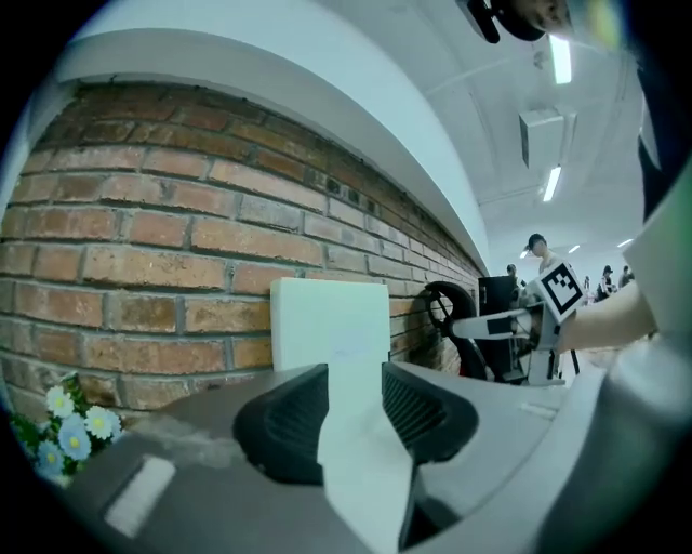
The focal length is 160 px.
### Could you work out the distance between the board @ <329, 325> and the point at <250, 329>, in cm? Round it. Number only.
12

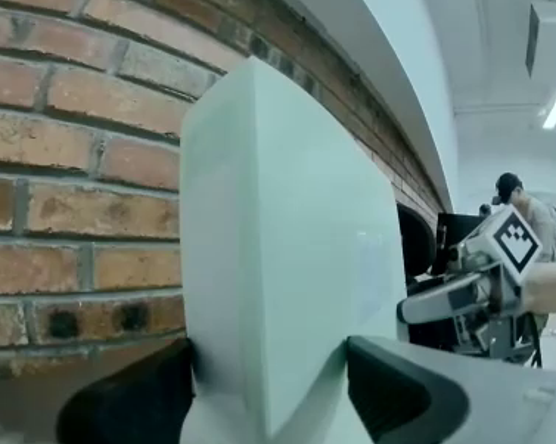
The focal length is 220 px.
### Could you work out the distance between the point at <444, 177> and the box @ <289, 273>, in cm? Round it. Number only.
157

